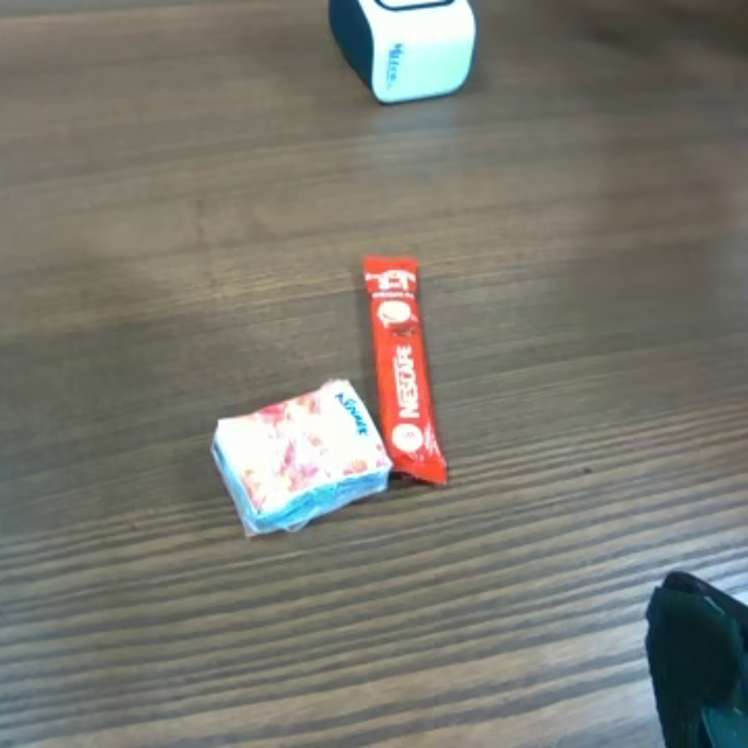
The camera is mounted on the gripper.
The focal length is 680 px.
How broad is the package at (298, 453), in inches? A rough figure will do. 3 inches
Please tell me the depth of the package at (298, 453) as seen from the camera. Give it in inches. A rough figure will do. 12 inches
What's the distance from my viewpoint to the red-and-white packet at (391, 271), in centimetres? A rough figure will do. 41 centimetres
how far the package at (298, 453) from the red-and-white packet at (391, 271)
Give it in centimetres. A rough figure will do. 15 centimetres
